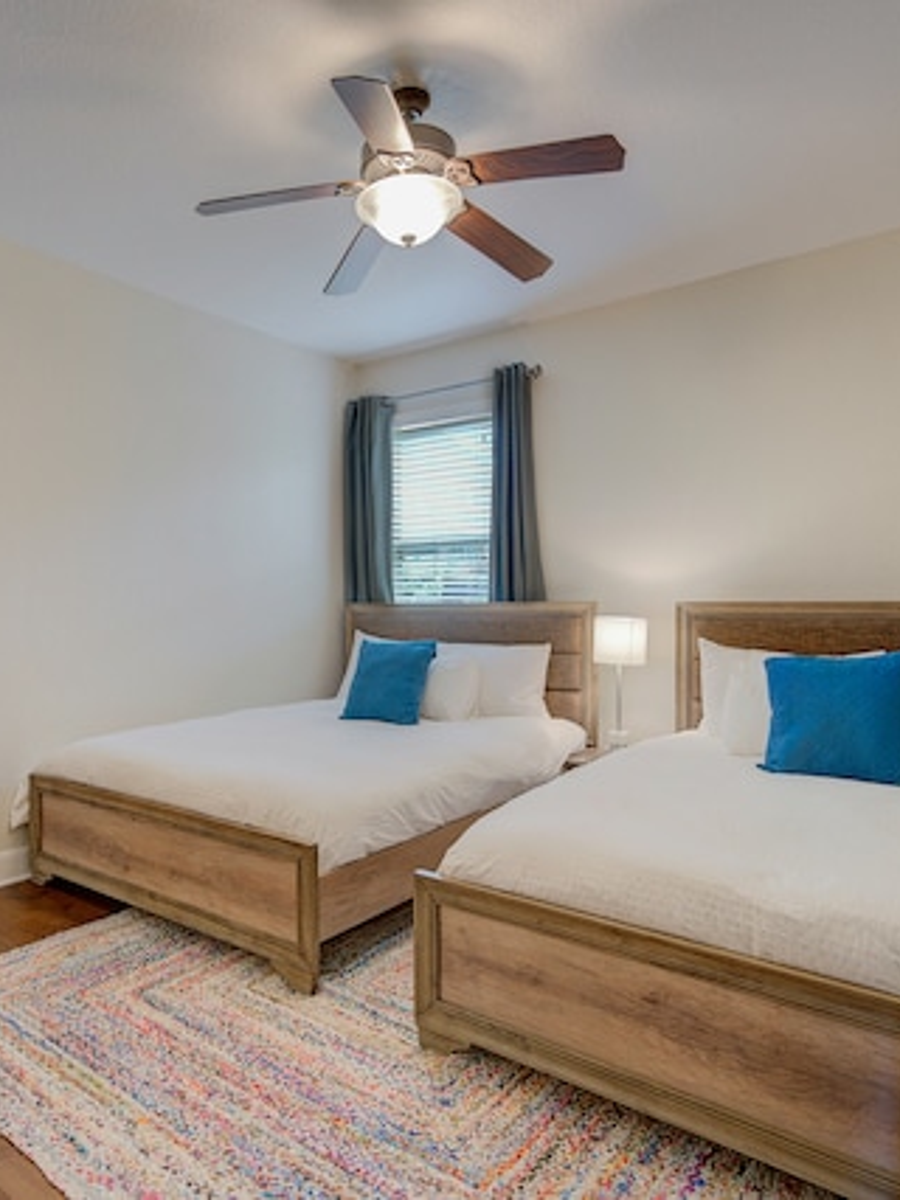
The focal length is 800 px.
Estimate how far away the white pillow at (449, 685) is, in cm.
371.7
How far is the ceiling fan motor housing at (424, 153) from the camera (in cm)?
216.2
